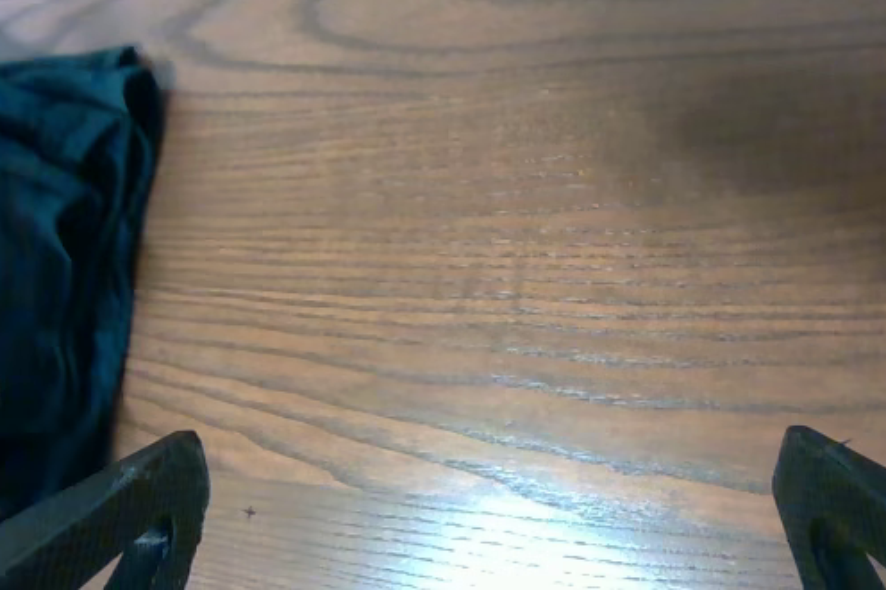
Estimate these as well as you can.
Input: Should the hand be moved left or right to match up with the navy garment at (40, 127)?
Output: left
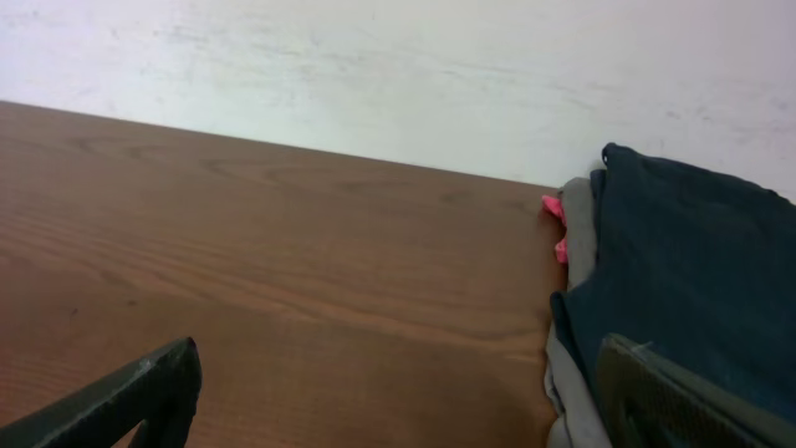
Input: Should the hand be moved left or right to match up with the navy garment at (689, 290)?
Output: right
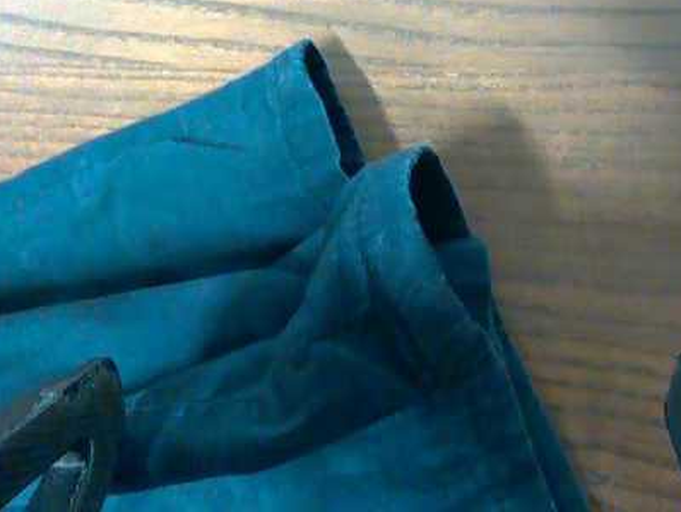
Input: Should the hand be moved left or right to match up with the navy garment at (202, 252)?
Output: left
